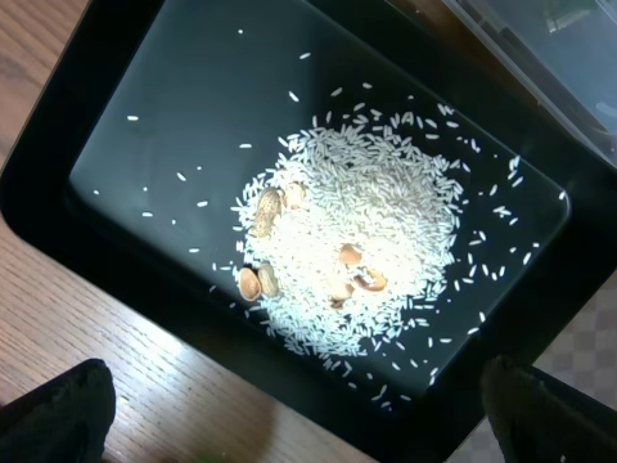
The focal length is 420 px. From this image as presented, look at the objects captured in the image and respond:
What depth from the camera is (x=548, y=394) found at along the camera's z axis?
75 millimetres

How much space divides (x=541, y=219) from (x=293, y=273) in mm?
143

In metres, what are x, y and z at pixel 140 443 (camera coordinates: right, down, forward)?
(-0.112, 0.141, 0.272)

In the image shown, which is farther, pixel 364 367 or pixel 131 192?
pixel 364 367

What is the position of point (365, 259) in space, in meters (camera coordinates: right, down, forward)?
(0.032, 0.016, 0.239)

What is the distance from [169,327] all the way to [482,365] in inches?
6.92

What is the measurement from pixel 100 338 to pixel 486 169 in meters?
0.251

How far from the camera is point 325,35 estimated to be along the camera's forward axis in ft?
0.716

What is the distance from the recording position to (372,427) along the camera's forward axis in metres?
0.247

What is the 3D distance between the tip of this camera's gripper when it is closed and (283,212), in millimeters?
147

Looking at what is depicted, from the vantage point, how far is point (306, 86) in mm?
223

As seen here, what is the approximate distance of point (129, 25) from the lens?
0.680 feet

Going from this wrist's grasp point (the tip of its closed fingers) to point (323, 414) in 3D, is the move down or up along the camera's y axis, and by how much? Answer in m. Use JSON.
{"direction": "down", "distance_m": 0.066}

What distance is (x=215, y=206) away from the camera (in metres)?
0.236

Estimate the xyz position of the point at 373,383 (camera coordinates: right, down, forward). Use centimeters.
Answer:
(4.0, 9.4, 25.9)

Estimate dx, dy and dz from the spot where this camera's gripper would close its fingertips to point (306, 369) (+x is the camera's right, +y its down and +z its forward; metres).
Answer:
(0.003, 0.050, 0.158)

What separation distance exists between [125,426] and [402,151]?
0.247m

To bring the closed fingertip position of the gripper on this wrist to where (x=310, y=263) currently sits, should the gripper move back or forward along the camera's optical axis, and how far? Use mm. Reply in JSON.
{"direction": "forward", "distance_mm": 145}

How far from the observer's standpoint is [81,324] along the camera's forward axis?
0.836 feet

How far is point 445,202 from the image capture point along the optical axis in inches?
9.28

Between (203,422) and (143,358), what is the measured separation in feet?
0.191

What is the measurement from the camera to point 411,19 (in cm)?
18.4

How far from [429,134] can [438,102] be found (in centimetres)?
1.7

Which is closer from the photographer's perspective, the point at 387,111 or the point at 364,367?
the point at 387,111

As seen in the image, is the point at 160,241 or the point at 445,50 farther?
the point at 160,241
